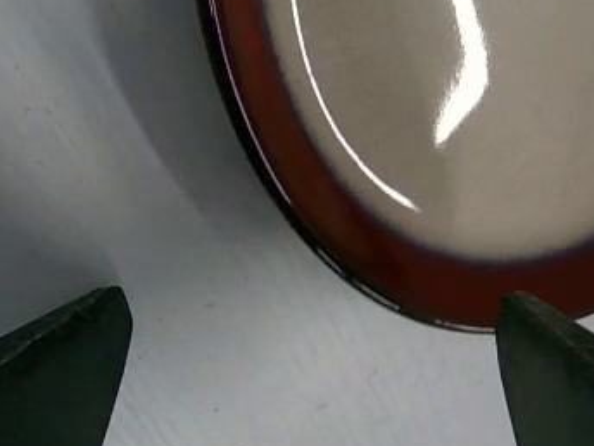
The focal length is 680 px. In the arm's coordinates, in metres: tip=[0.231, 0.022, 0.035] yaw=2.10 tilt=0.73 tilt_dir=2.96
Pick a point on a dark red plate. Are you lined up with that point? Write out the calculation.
Dark red plate: pixel (536, 31)
Spot straight below the gripper: (267, 269)
Offset right in the image ~ 0.073 m
Offset up in the image ~ 0.053 m
Image right, in the arm's axes = (cos(yaw), sin(yaw)) = (cos(2.10), sin(2.10)) = (-0.505, 0.863)
Image up, in the arm's axes = (-sin(yaw), cos(yaw)) = (-0.863, -0.505)
Move = offset right * image right + offset up * image up = 0.073 * (-0.505, 0.863) + 0.053 * (-0.863, -0.505) = (-0.083, 0.036) m
New position = tip + move = (0.231, 0.022) + (-0.083, 0.036) = (0.148, 0.058) m
Distance to move = sqrt((-0.083)**2 + 0.036**2) = 0.090 m
Lined up (within 0.02 m)? 0.090 >= 0.02, so no
